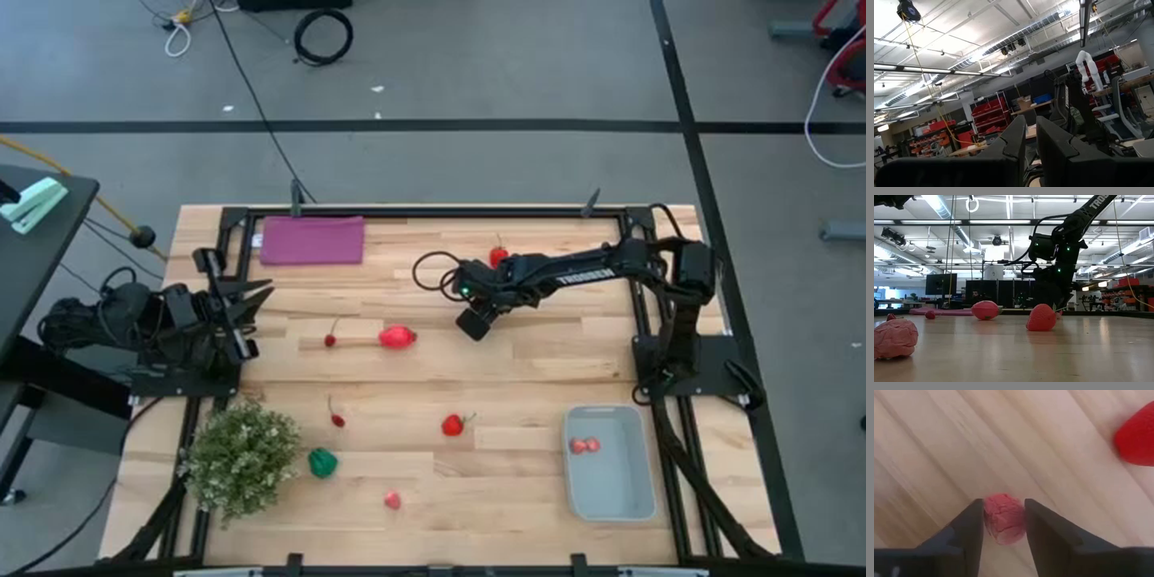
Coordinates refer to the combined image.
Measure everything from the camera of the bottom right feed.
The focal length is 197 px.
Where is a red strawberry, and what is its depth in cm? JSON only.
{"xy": [1151, 432], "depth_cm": 11.3}
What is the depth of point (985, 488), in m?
0.119
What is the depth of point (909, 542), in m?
0.112
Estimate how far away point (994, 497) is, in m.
0.115
